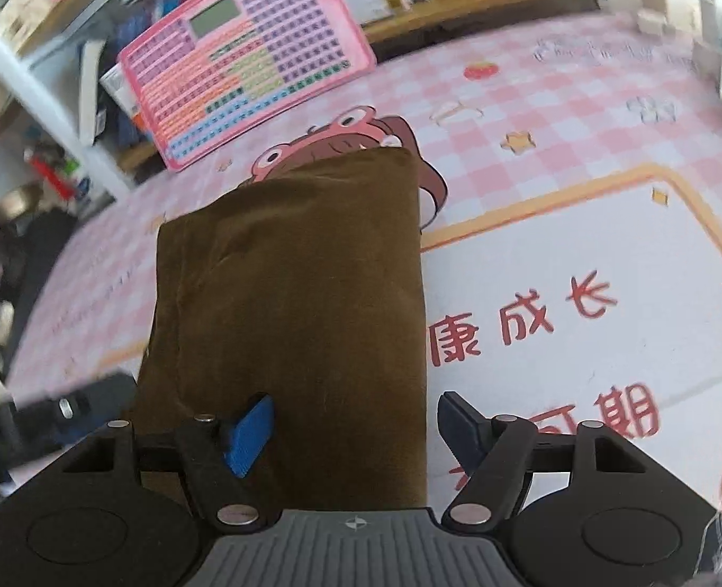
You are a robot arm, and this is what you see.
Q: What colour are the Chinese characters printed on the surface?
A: Red
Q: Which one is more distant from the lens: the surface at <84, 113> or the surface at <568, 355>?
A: The surface at <84, 113>.
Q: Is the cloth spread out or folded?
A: The cloth is folded into a rough rectangle.
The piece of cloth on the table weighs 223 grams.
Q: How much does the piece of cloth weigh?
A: 223 grams
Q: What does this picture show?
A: A folded piece of brown cloth lies on a patterned mat with Chinese writing, with a pink-edged learning toy behind it and a black gripper in the foreground.
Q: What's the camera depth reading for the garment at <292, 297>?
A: Approximately 13.5 cm.
